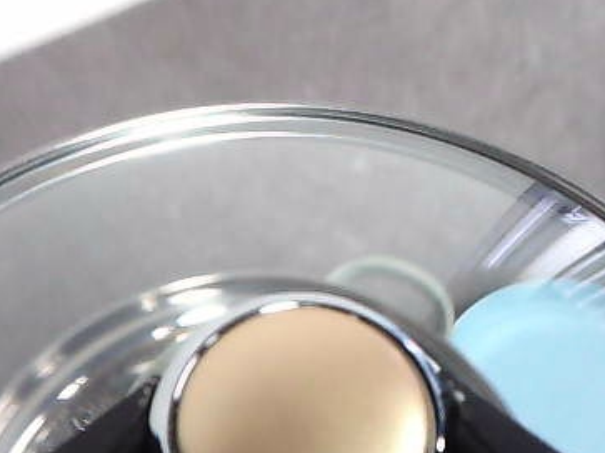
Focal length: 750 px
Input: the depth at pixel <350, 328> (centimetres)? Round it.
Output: Approx. 11 centimetres.
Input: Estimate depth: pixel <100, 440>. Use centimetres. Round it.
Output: Approx. 10 centimetres.
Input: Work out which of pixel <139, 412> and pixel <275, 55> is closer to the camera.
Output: Pixel <139, 412>.
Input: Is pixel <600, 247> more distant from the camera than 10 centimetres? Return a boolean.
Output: True
